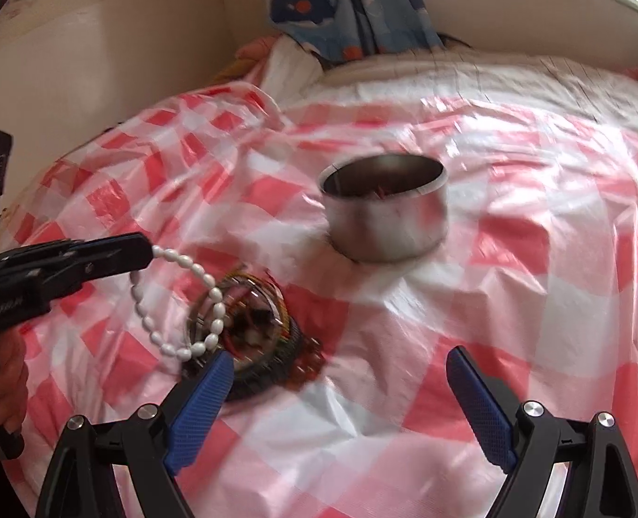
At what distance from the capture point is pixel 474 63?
0.586 meters

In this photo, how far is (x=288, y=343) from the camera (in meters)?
0.153

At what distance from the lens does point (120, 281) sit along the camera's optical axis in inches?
10.79

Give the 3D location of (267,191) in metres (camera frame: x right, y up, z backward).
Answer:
(-0.052, 0.068, -0.280)

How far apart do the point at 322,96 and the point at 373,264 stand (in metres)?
0.633

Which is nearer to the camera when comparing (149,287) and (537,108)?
(149,287)

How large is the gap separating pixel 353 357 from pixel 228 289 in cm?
8.9

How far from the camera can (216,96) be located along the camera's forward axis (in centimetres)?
55.6

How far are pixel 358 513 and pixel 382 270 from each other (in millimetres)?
147

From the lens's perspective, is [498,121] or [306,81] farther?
[306,81]

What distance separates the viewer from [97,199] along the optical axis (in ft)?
1.005

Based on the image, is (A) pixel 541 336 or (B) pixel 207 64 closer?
(A) pixel 541 336

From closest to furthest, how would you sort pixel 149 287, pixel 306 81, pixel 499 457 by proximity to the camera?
pixel 499 457
pixel 149 287
pixel 306 81

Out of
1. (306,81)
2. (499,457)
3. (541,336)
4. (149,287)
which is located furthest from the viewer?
(306,81)

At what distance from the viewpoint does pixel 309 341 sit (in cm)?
16.6

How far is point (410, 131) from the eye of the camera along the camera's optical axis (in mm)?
334

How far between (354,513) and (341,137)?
38.0cm

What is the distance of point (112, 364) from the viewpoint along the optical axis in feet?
0.553

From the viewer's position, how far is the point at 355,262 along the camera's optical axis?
0.678ft

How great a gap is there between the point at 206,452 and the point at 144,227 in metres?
0.326

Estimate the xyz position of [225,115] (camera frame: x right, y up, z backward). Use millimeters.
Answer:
(-202, 307, -538)

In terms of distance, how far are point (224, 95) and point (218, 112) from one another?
68mm

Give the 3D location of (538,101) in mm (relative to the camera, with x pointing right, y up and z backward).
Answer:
(444, 341, -400)
